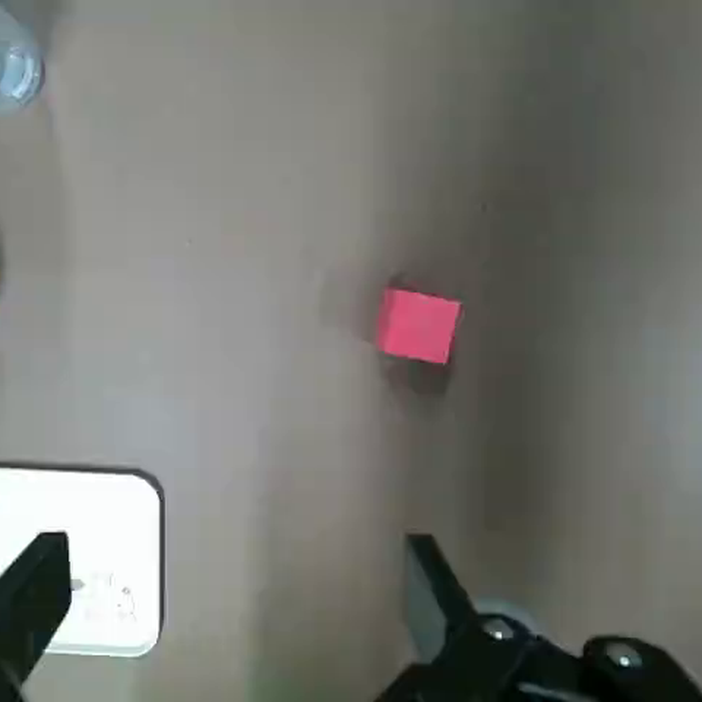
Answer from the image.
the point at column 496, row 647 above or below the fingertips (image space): below
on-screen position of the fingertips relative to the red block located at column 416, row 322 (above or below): below
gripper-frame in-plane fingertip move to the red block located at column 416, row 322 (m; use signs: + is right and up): (0.14, 0.04)
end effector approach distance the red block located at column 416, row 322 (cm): 39
